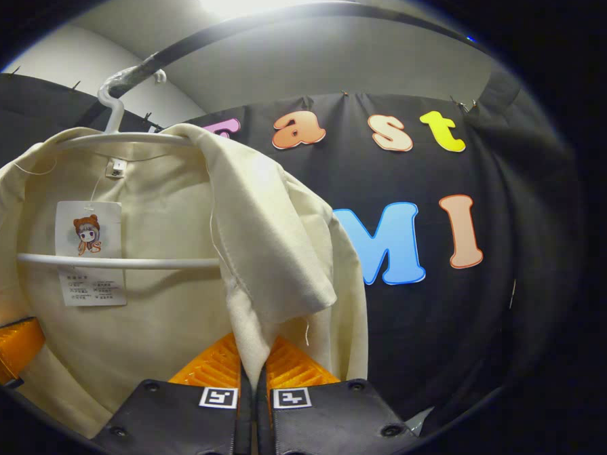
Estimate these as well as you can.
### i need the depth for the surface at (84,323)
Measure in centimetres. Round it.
8 centimetres

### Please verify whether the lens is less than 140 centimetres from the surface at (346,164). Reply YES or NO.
YES

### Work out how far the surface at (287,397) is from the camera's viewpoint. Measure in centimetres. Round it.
6 centimetres

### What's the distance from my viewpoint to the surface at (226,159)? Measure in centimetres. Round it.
10 centimetres

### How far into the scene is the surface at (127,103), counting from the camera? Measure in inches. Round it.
41 inches

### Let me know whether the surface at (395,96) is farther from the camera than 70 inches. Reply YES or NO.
NO

